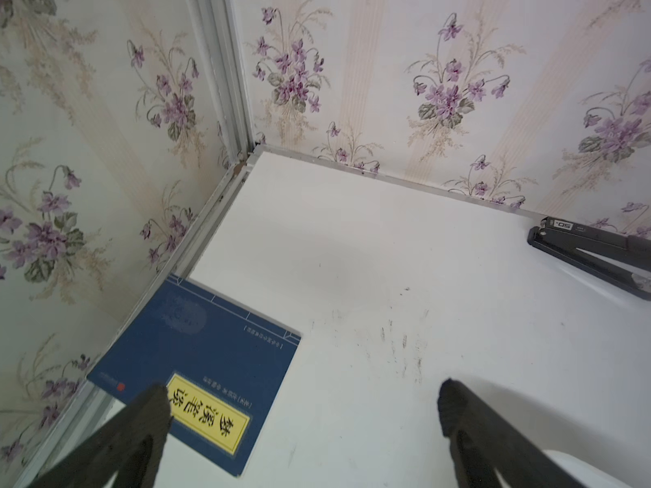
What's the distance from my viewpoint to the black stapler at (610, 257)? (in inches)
14.3 in

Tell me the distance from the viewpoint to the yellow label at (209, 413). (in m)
0.263 m

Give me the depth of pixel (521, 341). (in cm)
33.0 cm

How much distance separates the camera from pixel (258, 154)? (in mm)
486 mm

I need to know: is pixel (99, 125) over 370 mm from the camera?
Nope

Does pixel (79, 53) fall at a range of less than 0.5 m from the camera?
Yep

